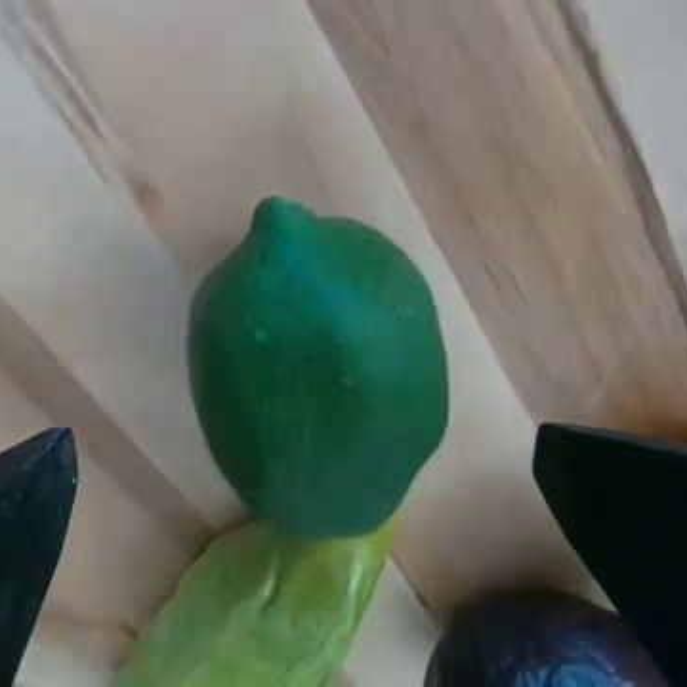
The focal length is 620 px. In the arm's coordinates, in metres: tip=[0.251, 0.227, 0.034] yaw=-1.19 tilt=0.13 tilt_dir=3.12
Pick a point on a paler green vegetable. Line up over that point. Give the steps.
Paler green vegetable: pixel (260, 611)
Going straight down, the gripper lands at: (313, 450)
Gap right in the picture ≈ -0.009 m
Gap up in the picture ≈ -0.056 m
Picture right, in the arm's axes = (cos(yaw), sin(yaw)) = (cos(-1.19), sin(-1.19)) = (0.372, -0.928)
Picture up, in the arm's axes = (-sin(yaw), cos(yaw)) = (0.928, 0.372)
Move = gap right * picture right + gap up * picture up = -0.009 * (0.372, -0.928) + (-0.056) * (0.928, 0.372) = (-0.055, -0.012) m
Goal = tip + move = (0.251, 0.227) + (-0.055, -0.012) = (0.196, 0.215) m
Distance to move = sqrt((-0.055)^2 + (-0.012)^2) = 0.056 m
Lined up to begin with (within 0.02 m)? 0.056 >= 0.02, so no
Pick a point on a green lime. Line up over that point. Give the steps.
Green lime: pixel (317, 369)
Going straight down, the gripper lands at: (313, 450)
Gap right in the picture ≈ 0.000 m
Gap up in the picture ≈ 0.016 m
Picture right, in the arm's axes = (cos(yaw), sin(yaw)) = (cos(-1.19), sin(-1.19)) = (0.372, -0.928)
Picture up, in the arm's axes = (-sin(yaw), cos(yaw)) = (0.928, 0.372)
Move = gap right * picture right + gap up * picture up = 0.000 * (0.372, -0.928) + 0.016 * (0.928, 0.372) = (0.015, 0.006) m
Goal = tip + move = (0.251, 0.227) + (0.015, 0.006) = (0.266, 0.233) m
Distance to move = sqrt(0.015^2 + 0.006^2) = 0.016 m
Lined up to begin with (within 0.02 m)? 0.016 < 0.02, so yes
